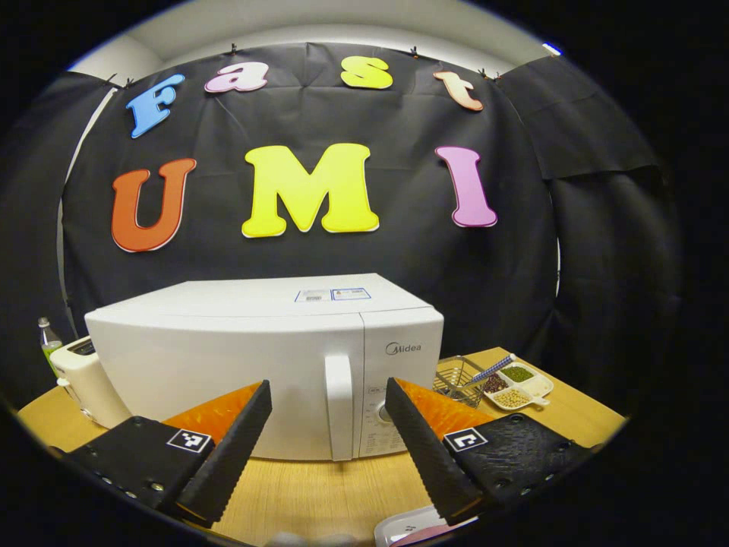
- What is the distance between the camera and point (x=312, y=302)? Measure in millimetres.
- 240 millimetres
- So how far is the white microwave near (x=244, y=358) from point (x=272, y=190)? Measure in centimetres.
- 50.2 centimetres
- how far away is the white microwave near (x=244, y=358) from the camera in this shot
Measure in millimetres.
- 172 millimetres
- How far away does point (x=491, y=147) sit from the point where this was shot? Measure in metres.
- 0.644 metres
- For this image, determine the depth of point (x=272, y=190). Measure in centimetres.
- 53.9 centimetres
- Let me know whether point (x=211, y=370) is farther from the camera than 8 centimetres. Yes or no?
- Yes
